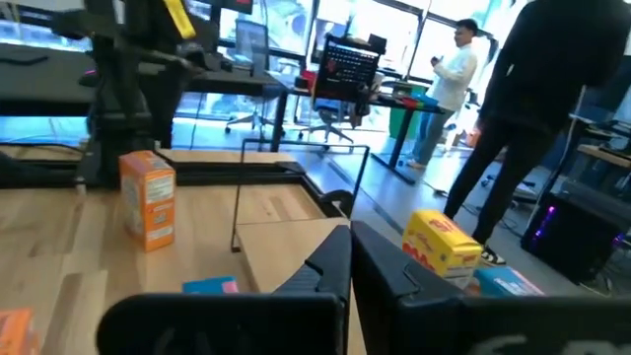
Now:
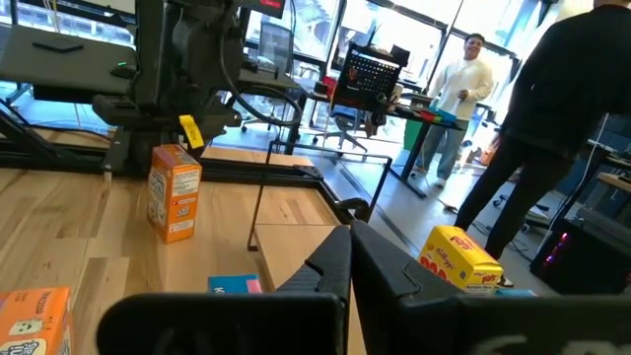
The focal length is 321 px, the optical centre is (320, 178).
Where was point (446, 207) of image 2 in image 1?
[435, 191]
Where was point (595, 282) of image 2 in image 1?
[583, 252]
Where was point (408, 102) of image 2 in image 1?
[390, 90]
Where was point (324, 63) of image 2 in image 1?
[303, 57]
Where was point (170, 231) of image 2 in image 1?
[148, 239]
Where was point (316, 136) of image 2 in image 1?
[302, 131]
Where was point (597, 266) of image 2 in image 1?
[584, 236]
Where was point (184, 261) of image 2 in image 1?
[166, 269]
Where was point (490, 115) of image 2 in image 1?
[472, 97]
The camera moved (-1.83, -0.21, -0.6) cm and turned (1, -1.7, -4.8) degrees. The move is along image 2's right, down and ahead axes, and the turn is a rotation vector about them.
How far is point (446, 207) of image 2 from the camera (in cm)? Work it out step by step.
Match in image 1: (435, 191)
Lens distortion: small
Without the rotation = (435, 191) rotated by (-1, 1.7, 4.8) degrees = (444, 207)
Parallax in x = 444 − 446 = -2 px, too small to triangulate
Depth by eye ≈ 311.2 cm
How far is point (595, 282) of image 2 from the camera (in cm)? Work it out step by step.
Match in image 1: (583, 252)
Lens distortion: small
Without the rotation = (583, 252) rotated by (-1, 1.7, 4.8) degrees = (593, 283)
Parallax in x = 593 − 595 = -2 px, too small to triangulate
Depth by eye ≈ 217.3 cm
